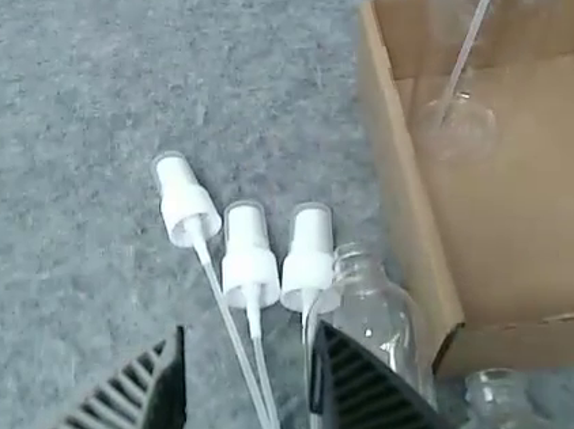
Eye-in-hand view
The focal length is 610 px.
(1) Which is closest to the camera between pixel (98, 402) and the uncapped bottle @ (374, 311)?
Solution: pixel (98, 402)
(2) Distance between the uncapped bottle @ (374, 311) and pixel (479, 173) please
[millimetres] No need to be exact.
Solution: 91
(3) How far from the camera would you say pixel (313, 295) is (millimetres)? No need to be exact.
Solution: 245
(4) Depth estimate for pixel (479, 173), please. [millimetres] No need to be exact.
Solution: 292
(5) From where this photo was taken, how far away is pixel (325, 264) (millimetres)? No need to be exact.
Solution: 250
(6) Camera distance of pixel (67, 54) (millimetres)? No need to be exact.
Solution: 365
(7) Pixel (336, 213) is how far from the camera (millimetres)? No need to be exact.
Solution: 286
